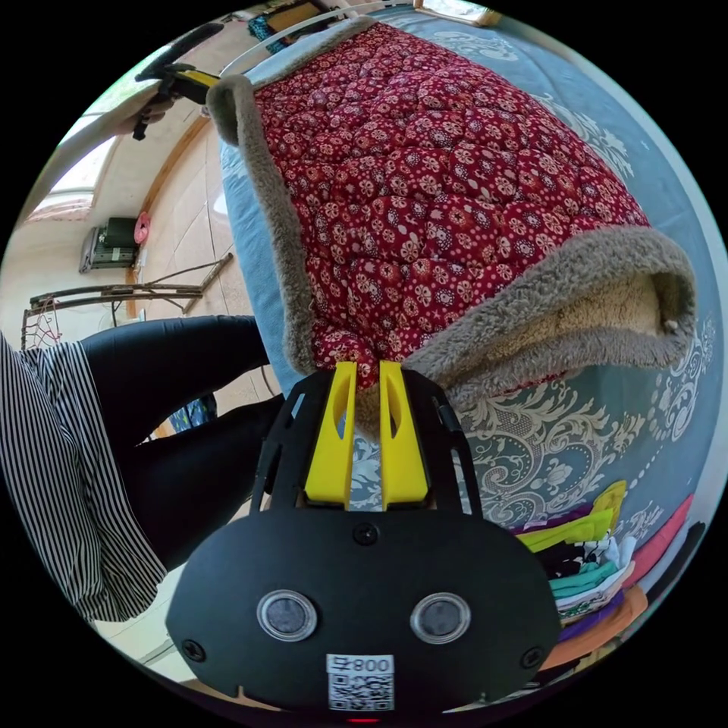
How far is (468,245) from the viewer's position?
0.398 ft

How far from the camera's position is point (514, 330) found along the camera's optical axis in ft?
0.395

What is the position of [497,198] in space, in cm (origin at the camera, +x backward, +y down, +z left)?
(-10.2, -12.1, -9.3)

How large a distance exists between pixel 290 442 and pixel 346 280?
0.440 ft

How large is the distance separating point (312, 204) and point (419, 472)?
0.208m

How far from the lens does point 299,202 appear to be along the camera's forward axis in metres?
0.148

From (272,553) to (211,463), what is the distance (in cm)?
34.5

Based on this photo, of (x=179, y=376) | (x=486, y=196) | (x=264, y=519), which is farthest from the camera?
(x=179, y=376)

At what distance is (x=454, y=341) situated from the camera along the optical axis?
0.139 m

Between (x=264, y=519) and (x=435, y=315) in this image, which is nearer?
(x=264, y=519)

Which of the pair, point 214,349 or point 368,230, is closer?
point 368,230

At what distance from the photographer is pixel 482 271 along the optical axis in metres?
0.124

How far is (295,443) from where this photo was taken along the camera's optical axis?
0.238ft

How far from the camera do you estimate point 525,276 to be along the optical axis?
0.107 metres

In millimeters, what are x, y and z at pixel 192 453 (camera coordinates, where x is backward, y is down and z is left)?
(-261, 134, 279)

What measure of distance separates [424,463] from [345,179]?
204 millimetres

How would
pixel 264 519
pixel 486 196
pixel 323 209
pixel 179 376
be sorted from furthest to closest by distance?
pixel 179 376
pixel 323 209
pixel 486 196
pixel 264 519

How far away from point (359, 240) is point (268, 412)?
0.388 metres

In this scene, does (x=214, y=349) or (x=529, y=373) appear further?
(x=214, y=349)

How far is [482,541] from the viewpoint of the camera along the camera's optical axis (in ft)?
0.134

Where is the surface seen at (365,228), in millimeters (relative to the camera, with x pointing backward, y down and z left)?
(-144, -110, 0)

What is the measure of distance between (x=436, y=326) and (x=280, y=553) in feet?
0.498

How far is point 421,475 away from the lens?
6.5 centimetres
